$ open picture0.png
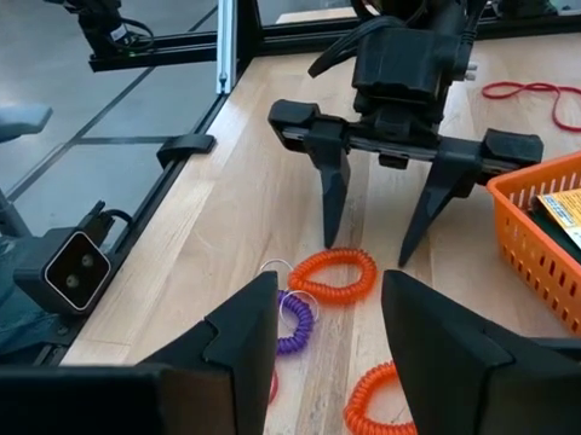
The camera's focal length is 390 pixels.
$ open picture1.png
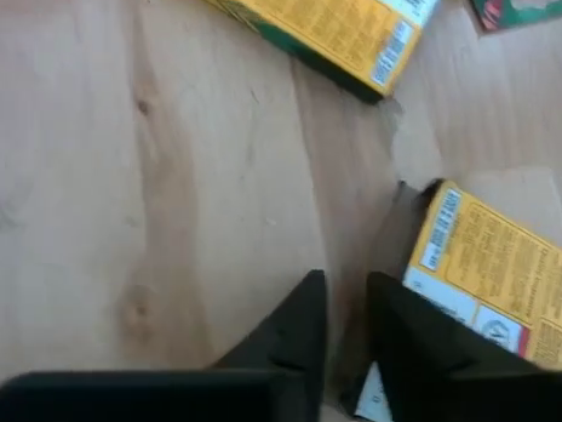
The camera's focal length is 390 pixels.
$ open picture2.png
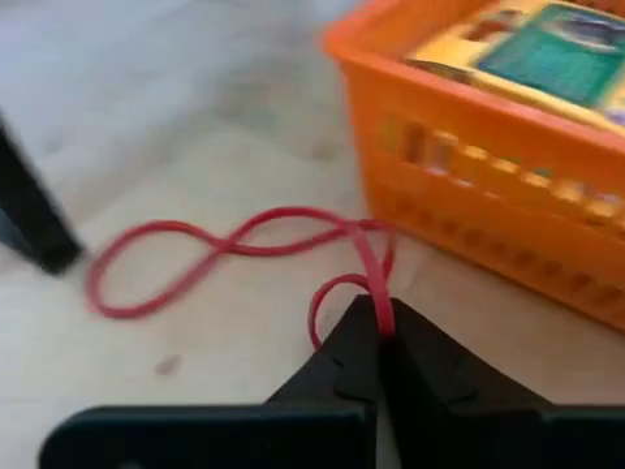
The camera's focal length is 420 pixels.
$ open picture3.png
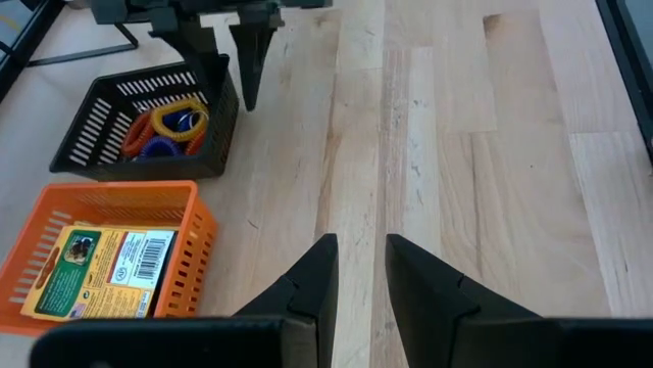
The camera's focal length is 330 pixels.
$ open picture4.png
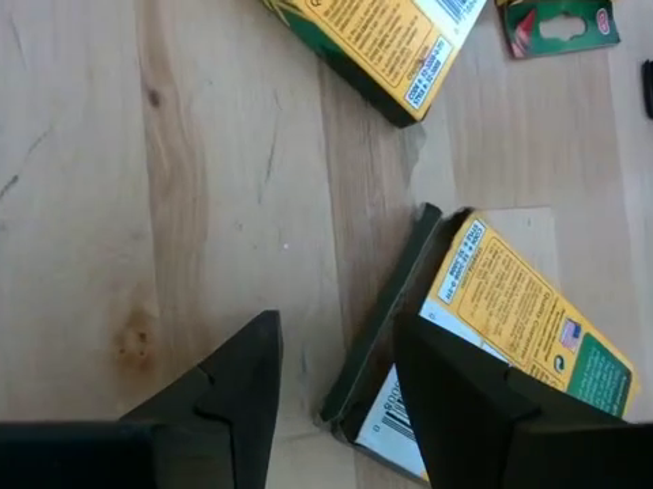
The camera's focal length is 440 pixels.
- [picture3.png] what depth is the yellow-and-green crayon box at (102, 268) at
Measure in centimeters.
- Depth: 24.1 cm.
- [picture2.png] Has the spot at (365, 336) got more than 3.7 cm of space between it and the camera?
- Yes.
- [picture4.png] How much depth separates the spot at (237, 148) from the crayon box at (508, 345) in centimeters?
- Roughly 2.4 cm farther from the camera.
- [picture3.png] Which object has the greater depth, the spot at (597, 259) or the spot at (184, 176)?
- Looks like the spot at (184, 176).
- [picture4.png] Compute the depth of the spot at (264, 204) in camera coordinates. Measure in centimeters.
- Close to 11.0 cm.
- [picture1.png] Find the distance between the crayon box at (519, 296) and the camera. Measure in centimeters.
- I'd estimate 10.8 cm.
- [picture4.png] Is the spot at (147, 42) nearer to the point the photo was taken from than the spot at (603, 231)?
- Yes.
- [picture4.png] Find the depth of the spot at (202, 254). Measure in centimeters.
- Depth: 10.2 cm.
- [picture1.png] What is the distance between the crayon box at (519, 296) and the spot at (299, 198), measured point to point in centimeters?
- About 7.0 cm.
